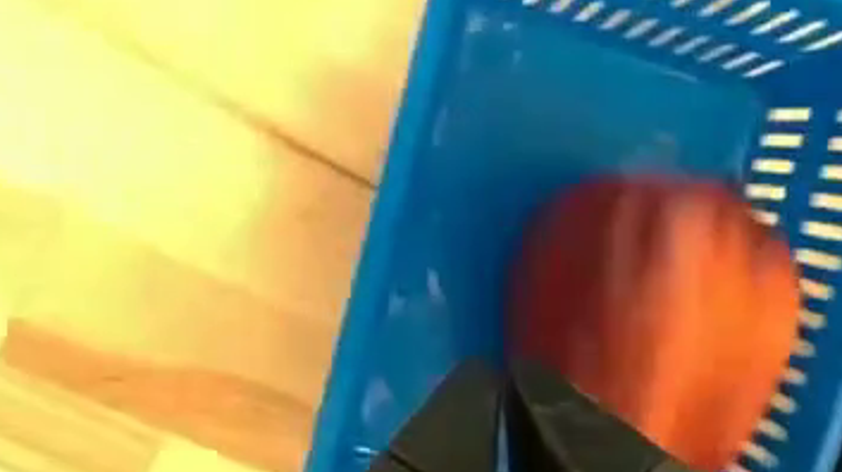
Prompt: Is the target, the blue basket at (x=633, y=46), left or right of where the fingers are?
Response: I'm going with right.

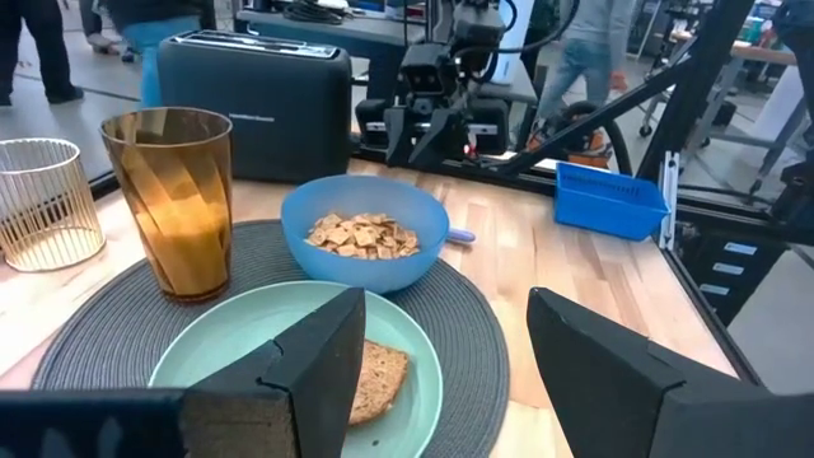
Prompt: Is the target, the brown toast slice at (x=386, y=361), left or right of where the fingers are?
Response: I'm going with left.

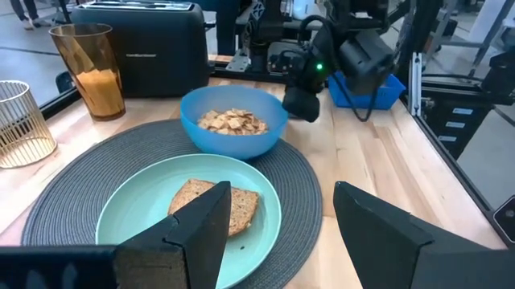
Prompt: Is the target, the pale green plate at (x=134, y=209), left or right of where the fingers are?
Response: I'm going with left.

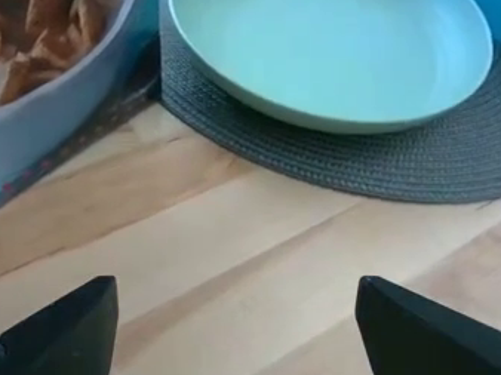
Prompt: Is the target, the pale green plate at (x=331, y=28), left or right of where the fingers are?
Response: I'm going with right.

